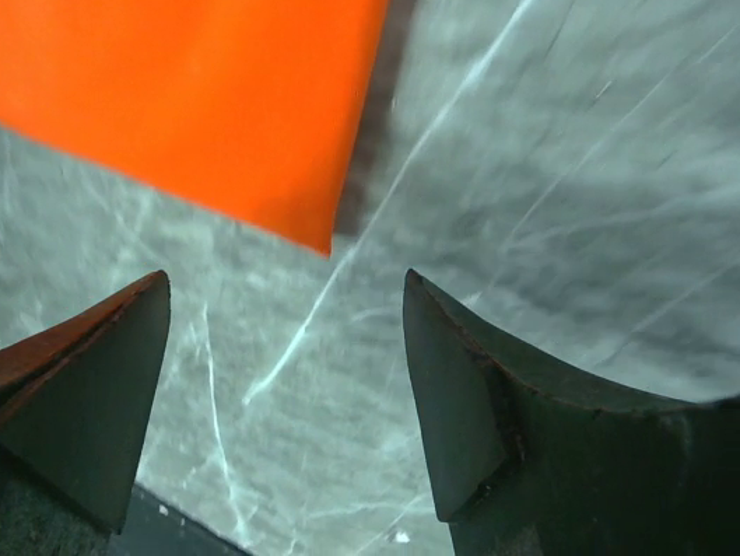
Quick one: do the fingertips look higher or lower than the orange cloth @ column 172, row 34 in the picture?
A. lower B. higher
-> A
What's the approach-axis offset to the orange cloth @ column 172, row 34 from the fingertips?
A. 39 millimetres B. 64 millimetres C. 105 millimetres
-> B
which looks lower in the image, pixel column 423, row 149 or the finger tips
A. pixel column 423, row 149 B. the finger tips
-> B
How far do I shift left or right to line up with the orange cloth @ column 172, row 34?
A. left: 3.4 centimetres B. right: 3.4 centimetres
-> A
